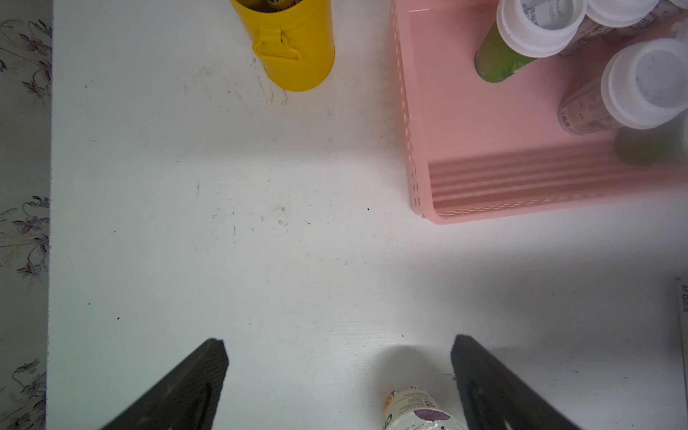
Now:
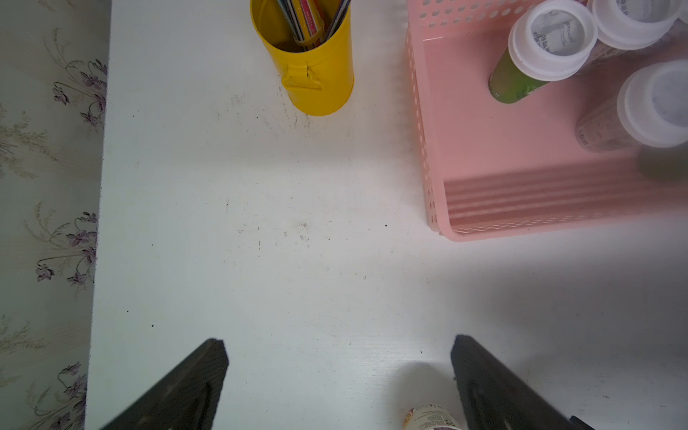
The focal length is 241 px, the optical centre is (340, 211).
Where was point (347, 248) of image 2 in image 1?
[327, 233]
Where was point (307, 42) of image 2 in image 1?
[282, 4]
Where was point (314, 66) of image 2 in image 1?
[289, 31]
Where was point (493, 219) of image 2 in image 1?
[476, 202]
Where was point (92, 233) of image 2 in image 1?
[45, 220]
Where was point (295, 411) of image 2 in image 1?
[275, 400]
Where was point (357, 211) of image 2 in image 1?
[338, 195]
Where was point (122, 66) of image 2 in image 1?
[69, 28]
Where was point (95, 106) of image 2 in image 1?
[41, 75]
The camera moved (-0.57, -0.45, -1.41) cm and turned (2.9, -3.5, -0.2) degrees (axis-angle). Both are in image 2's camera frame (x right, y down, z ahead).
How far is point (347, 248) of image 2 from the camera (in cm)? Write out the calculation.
Same point in image 1: (327, 233)
Lens distortion: small
With the camera's turn undone = (327, 233) rotated by (-2.9, 3.5, 0.2) degrees = (342, 245)
Disparity in x = 342 - 347 = -5 px, too small to triangulate
Estimated depth: about 30.4 cm
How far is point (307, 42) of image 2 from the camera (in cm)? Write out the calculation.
Same point in image 1: (282, 4)
Lens distortion: small, but non-square pixels can throw off triangulation
Estimated depth: about 24.4 cm
